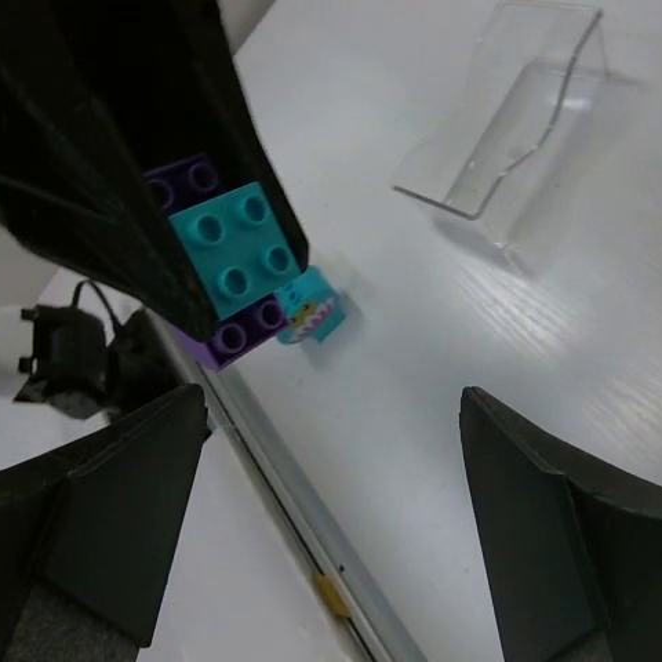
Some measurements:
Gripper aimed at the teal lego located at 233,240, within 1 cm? no
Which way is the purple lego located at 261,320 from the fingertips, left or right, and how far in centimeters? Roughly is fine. left by 2 cm
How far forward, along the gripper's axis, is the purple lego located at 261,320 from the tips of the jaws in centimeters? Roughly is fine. about 3 cm
